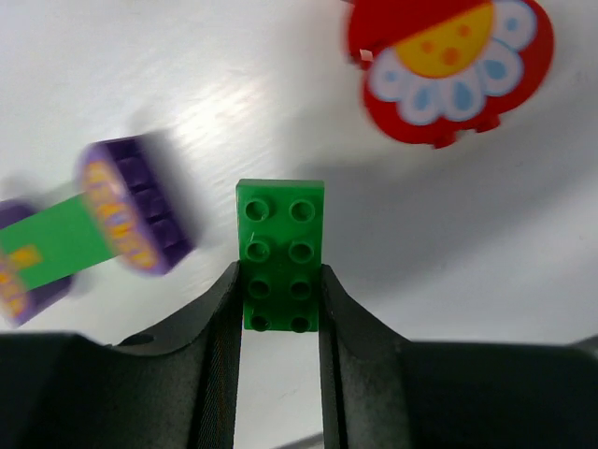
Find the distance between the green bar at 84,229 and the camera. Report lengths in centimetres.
Maybe 16.5 centimetres.
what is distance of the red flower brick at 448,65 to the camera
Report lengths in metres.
I'd say 0.123 metres.
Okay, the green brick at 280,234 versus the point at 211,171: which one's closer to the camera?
The closer one is the green brick at 280,234.
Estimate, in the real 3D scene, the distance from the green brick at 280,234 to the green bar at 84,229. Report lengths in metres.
0.098 metres
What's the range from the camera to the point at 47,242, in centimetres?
Somewhere near 17.0 centimetres.
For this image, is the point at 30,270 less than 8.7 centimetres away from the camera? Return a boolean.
false
